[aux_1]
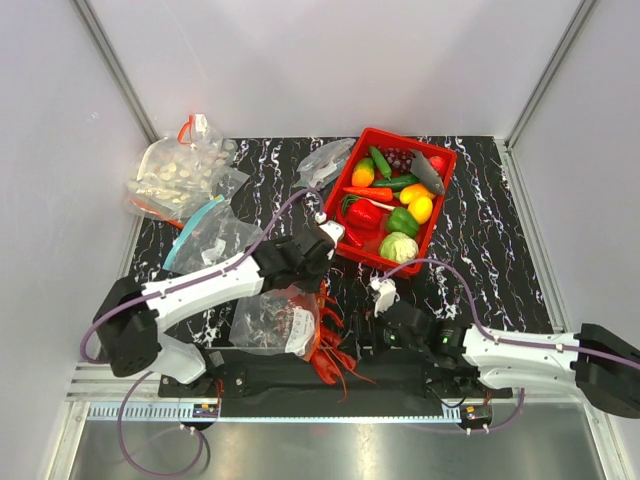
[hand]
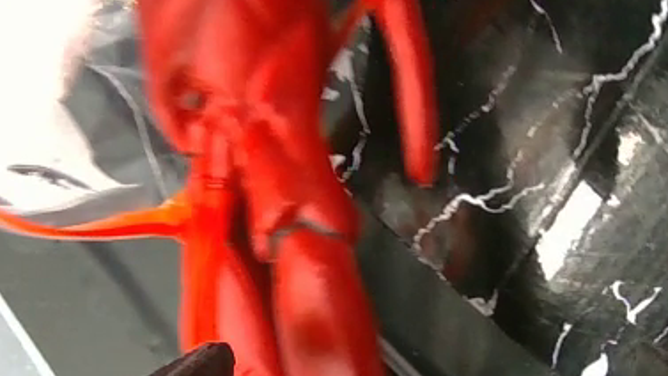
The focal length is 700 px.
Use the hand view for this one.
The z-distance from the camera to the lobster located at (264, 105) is 0.147 m.
